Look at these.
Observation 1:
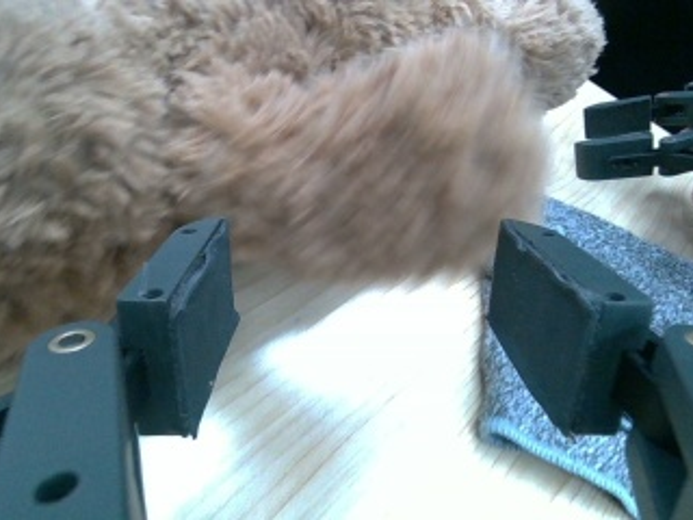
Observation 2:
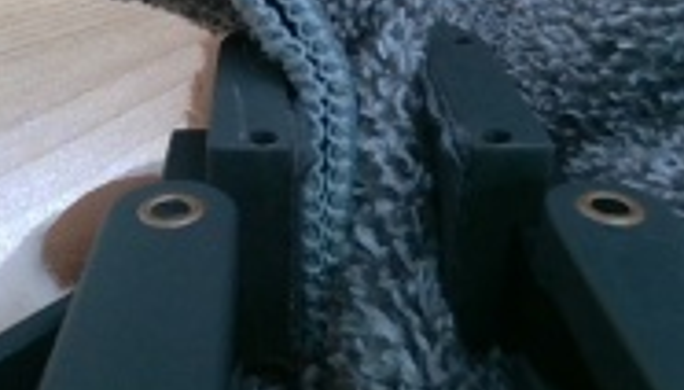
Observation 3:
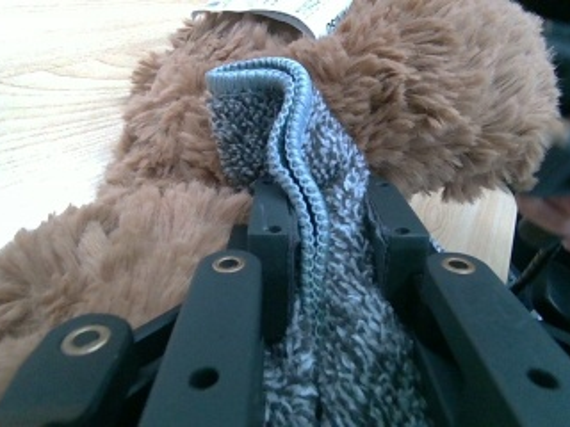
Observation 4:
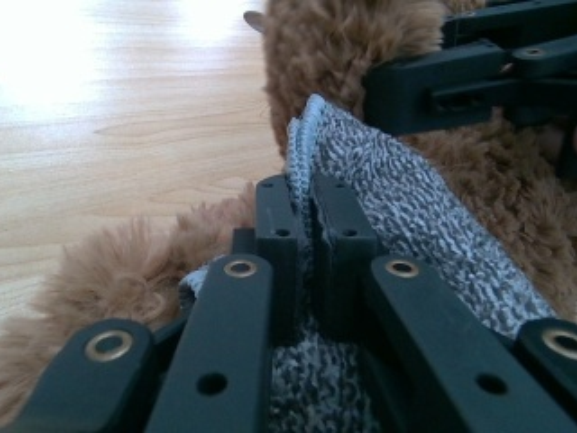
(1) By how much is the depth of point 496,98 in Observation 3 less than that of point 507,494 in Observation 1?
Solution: 5.7 cm
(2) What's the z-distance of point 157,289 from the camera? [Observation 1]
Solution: 7.7 cm
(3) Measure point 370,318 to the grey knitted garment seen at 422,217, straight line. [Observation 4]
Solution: 3.7 cm
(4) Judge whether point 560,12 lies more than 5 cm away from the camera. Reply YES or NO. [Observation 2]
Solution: YES
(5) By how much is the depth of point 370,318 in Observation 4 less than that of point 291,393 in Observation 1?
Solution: 9.3 cm
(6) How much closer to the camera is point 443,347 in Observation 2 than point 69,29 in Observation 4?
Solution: 18.2 cm
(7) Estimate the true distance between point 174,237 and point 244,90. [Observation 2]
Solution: 2.6 cm
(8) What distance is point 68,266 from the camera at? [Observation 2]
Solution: 18.4 cm
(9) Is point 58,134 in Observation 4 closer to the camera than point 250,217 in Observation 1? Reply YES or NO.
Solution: NO
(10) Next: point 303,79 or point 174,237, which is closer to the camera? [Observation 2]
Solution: point 174,237
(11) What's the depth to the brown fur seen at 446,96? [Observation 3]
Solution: 11.4 cm
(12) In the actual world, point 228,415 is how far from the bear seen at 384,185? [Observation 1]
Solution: 9.6 cm
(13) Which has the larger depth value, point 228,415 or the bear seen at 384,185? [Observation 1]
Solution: point 228,415
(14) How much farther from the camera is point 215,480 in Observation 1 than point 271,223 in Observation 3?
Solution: 6.3 cm
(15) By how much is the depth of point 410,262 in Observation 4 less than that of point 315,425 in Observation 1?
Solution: 9.1 cm
